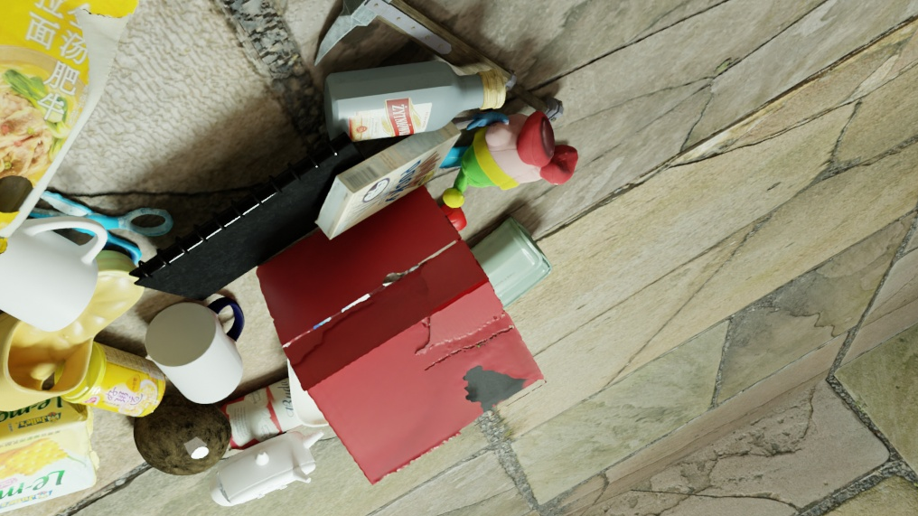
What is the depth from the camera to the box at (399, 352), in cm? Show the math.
Opposite edges: (310, 234), (438, 446)
True span across the line of sight ≈ 25.1 cm
Apparent span = √((438 − 310)² + (446 − 234)²) = 248 px
Focal length ≈ 830 px
Depth = focal length × true span / apparent span = 830 × 25.1 / 248 = 84.0 cm
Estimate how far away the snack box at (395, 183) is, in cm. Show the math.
Opposite edges: (316, 220), (461, 133)
True span across the line of sight ≈ 16.6 cm
Apparent span = √((461 − 316)² + (220 − 133)²) = 169 px
Depth = focal length × true span / apparent span = 830 × 16.6 / 169 = 81.5 cm
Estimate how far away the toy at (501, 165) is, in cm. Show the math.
Opposite edges: (443, 192), (577, 162)
True span across the line of sight ≈ 14.3 cm
Apparent span = √((577 − 443)² + (192 − 162)²) = 137 px
Depth = focal length × true span / apparent span = 830 × 14.3 / 137 = 86.6 cm
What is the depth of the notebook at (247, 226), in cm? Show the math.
Opposite edges: (156, 290), (363, 156)
True span across the line of sight ≈ 23.8 cm
Apparent span = √((363 − 156)² + (290 − 156)²) = 247 px
Depth = focal length × true span / apparent span = 830 × 23.8 / 247 = 80.0 cm
